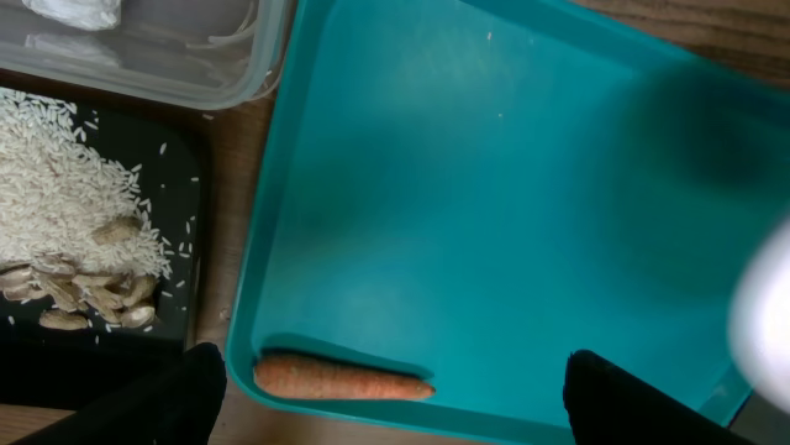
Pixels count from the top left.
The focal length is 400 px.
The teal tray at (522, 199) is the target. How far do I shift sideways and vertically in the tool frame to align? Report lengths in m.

Move the gripper 0.083 m to the right and 0.029 m down.

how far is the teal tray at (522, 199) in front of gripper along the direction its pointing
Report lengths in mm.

171 mm from the fingertips.

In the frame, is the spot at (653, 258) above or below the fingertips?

In the frame, the spot at (653, 258) is above the fingertips.

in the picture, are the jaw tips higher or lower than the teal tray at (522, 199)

In the picture, the jaw tips appear lower than the teal tray at (522, 199).

